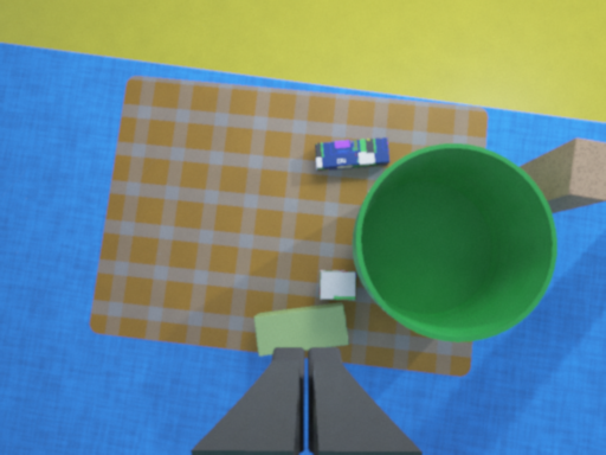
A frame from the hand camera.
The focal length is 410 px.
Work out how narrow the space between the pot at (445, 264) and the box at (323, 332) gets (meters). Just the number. 0.028
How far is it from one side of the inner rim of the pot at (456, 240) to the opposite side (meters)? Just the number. 0.158
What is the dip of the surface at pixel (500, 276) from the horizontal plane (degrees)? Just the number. 83
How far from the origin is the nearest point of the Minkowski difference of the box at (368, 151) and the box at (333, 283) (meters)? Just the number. 0.111
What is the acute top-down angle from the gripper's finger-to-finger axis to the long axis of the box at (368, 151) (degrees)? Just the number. 4
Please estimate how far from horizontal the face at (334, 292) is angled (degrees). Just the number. 1
